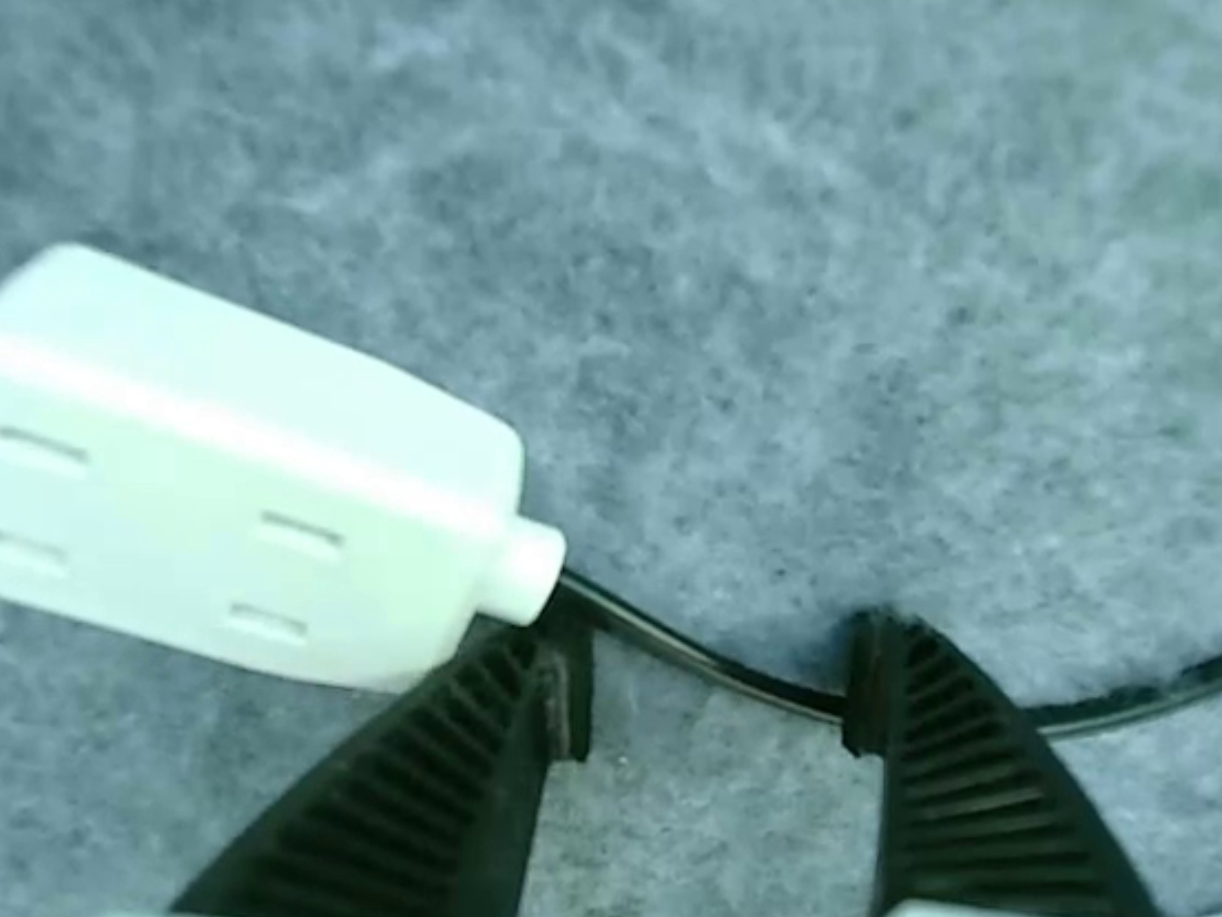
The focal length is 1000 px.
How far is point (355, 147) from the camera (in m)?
0.093
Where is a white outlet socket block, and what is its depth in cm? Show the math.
Position in the image: (218, 501)
Opposite edges: (194, 651), (287, 325)
Span in pixels = sqrt((287 - 194)**2 + (651 - 325)**2) = 339 px
Real span ~ 3.3 cm
Distance from the camera = focal length * real span / span in pixels = 1000 * 3.3 / 339 = 9.7 cm
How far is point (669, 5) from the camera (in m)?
0.087
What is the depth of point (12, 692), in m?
0.125
